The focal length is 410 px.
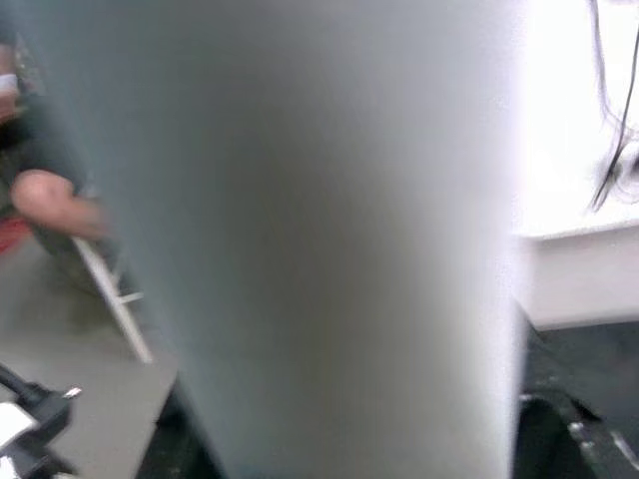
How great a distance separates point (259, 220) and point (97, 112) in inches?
0.78

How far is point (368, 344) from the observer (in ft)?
0.175

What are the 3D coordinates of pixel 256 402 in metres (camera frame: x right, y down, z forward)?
(-0.010, 0.026, 0.062)

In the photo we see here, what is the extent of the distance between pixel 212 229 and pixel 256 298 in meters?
0.011

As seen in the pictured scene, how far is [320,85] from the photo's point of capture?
1.63 inches

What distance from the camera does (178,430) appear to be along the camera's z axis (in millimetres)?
66

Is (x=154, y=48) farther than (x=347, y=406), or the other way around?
(x=347, y=406)

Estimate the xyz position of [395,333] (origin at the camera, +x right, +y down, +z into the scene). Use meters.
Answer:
(0.010, 0.013, 0.053)

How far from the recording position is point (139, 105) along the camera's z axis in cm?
4.0

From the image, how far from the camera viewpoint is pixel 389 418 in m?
0.060

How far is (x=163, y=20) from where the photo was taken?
0.125ft

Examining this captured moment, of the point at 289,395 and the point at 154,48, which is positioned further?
the point at 289,395

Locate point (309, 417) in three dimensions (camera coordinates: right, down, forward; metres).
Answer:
(-0.001, 0.028, 0.061)

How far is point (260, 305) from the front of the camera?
0.052 m

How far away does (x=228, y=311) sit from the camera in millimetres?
54

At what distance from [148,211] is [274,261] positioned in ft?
0.052

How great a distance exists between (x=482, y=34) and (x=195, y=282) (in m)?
0.043

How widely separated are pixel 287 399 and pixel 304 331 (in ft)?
0.046

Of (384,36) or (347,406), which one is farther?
(347,406)

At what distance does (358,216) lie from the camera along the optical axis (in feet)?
0.150
